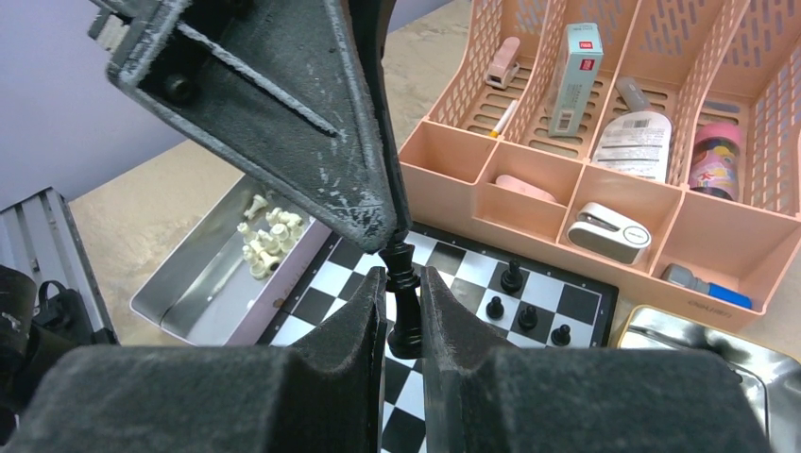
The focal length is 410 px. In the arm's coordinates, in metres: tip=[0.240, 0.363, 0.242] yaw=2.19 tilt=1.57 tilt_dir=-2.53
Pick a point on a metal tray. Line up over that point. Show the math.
Metal tray: at (201, 297)
Where the gripper would land: (403, 275)
Offset right in the image ≈ -0.238 m
Offset up in the image ≈ 0.130 m (measured parallel to the ground, though from here the point appears below the landing spot)
Image right, in the arm's axes = (cos(yaw), sin(yaw)) = (cos(2.19), sin(2.19)) = (-0.580, 0.814)
Image up, in the arm's axes = (-sin(yaw), cos(yaw)) = (-0.814, -0.580)
Move = offset right × image right + offset up × image up = -0.238 × (-0.580, 0.814) + 0.130 × (-0.814, -0.580) = (0.032, -0.269) m
Goal = tip + move = (0.240, 0.363) + (0.032, -0.269) = (0.272, 0.094) m
Distance to move = √(0.032² + (-0.269)²) = 0.271 m
Lined up before moving (within 0.02 m)? 0.271 ≥ 0.02, so no
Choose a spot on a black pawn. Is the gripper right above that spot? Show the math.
Black pawn: at (493, 307)
Where the gripper would land: (403, 275)
Offset right in the image ≈ 0.054 m
Offset up in the image ≈ 0.091 m (measured parallel to the ground, though from here the point appears below the landing spot)
Image right, in the arm's axes = (cos(yaw), sin(yaw)) = (cos(2.19), sin(2.19)) = (-0.580, 0.814)
Image up, in the arm's axes = (-sin(yaw), cos(yaw)) = (-0.814, -0.580)
Move = offset right × image right + offset up × image up = 0.054 × (-0.580, 0.814) + 0.091 × (-0.814, -0.580) = (-0.105, -0.009) m
Goal = tip + move = (0.240, 0.363) + (-0.105, -0.009) = (0.135, 0.354) m
Distance to move = √((-0.105)² + (-0.009)²) = 0.105 m
Lined up (within 0.02 m)? 0.105 ≥ 0.02, so no
